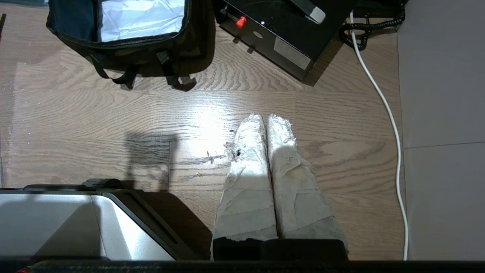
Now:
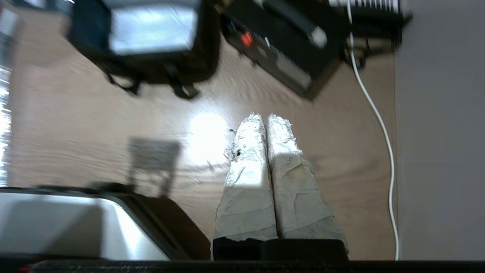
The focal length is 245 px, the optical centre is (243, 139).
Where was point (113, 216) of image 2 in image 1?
[110, 213]
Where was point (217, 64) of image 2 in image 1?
[213, 52]
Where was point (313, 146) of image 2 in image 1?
[315, 132]
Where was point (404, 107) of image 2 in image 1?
[409, 86]
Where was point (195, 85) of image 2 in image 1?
[191, 75]
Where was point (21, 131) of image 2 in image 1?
[12, 131]
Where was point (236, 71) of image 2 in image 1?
[232, 57]
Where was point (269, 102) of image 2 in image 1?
[267, 89]
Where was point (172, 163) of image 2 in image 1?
[171, 157]
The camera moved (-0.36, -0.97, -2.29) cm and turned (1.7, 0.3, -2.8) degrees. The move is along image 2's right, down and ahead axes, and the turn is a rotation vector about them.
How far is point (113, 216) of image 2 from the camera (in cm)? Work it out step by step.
Match in image 1: (110, 213)
Lens distortion: small
Corrected for the turn = (110, 213) rotated by (-1.7, -0.3, 2.8) degrees = (103, 215)
Disparity in x = 103 - 113 = -10 px
Pixels from centre = 103 - 243 = -140 px
Depth = (focal length * move right - pixels from centre * move ahead) / disparity = (245 * (-0.36) - (-140) * (-2.29)) / (-10) = (-88.2 - 320.6) / (-10) = -408.8 / (-10) = 40.9 cm
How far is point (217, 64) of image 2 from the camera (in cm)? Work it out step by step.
Match in image 1: (213, 52)
Lens distortion: small
Corrected for the turn = (213, 52) rotated by (-1.7, -0.3, 2.8) degrees = (216, 59)
Disparity in y = 59 - 64 = -5 px, too small to triangulate
Depth ~ 68.9 cm
